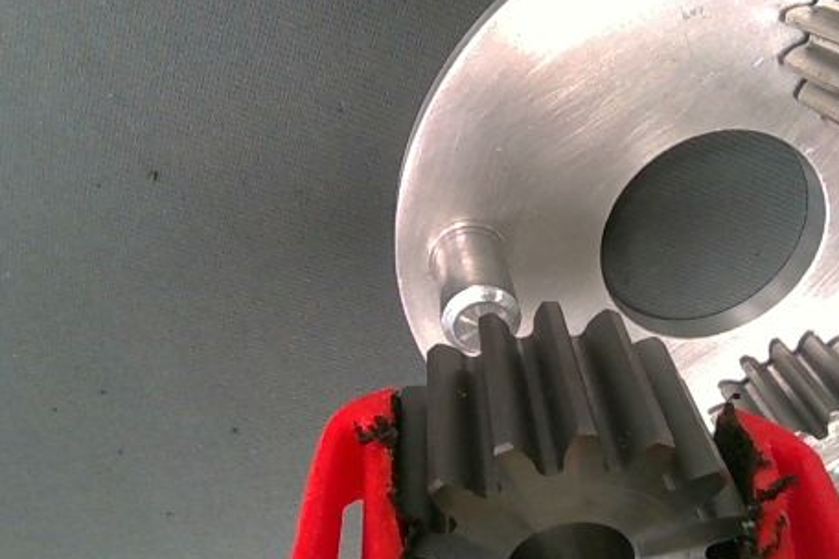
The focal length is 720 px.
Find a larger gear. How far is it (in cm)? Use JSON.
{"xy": [562, 451], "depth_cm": 7.6}
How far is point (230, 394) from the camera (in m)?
0.175
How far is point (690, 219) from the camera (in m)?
0.163
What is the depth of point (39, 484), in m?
0.182
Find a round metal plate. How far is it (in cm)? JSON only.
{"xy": [639, 45], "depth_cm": 13.6}
